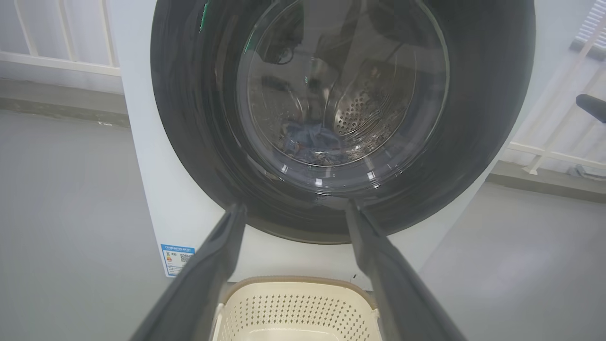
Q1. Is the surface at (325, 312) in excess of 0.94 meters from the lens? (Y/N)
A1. N

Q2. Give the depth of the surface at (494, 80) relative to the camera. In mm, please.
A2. 285 millimeters

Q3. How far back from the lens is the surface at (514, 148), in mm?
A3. 1370 millimeters

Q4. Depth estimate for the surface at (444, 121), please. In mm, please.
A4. 335 millimeters

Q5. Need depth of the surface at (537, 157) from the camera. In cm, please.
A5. 137.6 centimeters

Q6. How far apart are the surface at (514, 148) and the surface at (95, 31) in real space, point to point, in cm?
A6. 226.3 centimeters

